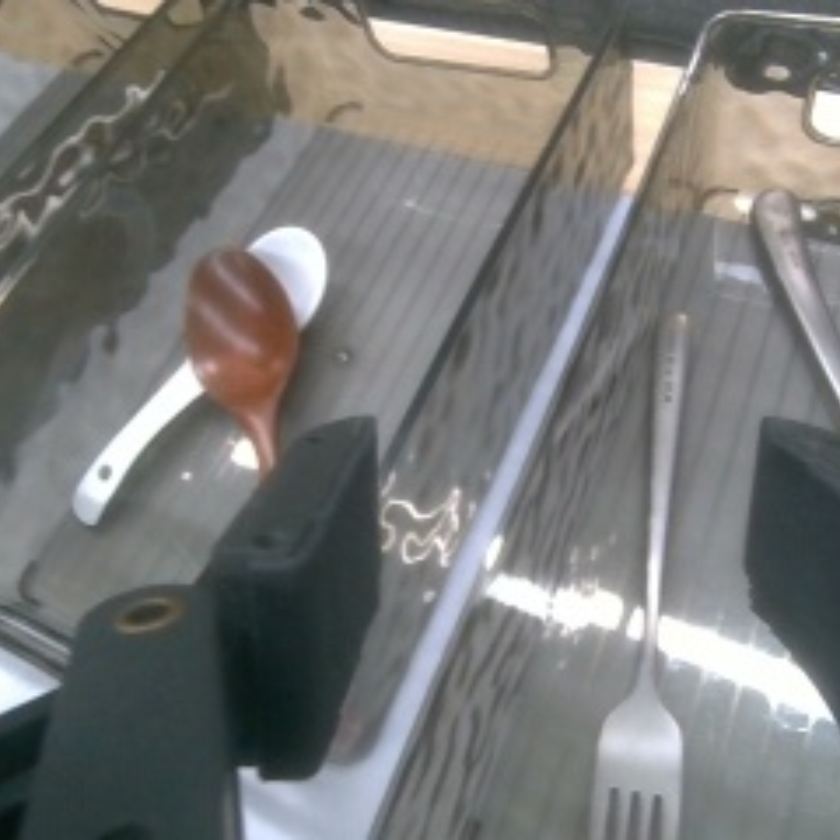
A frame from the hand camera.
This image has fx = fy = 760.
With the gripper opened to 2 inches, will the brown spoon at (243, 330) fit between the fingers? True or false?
True.

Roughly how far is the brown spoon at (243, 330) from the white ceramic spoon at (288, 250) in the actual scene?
Taking depth into account, the brown spoon at (243, 330) and the white ceramic spoon at (288, 250) are 1.6 inches apart.

